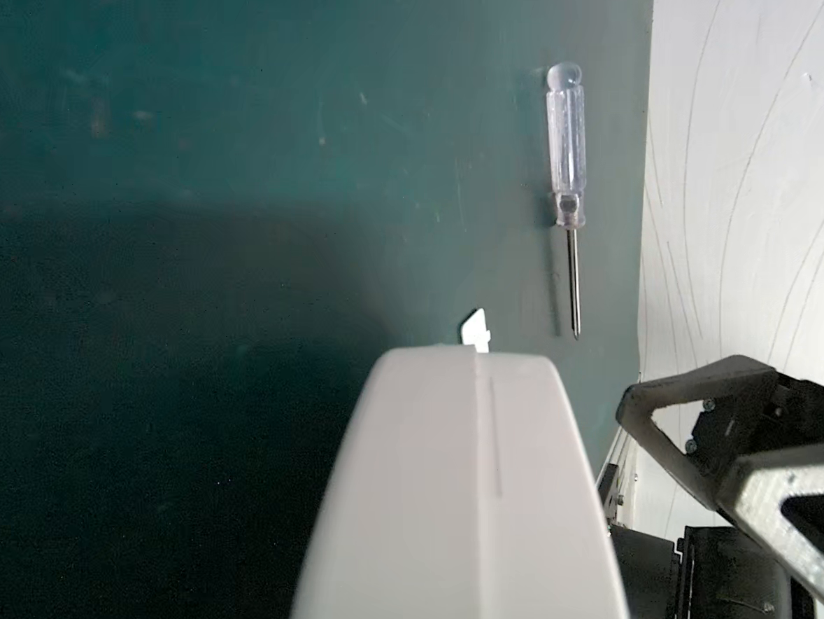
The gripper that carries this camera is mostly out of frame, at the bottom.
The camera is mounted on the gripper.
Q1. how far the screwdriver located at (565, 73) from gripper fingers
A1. Close to 0.209 meters.

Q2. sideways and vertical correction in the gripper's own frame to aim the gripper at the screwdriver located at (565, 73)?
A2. The gripper should go 0.048 meters to the right and 0.084 meters up.

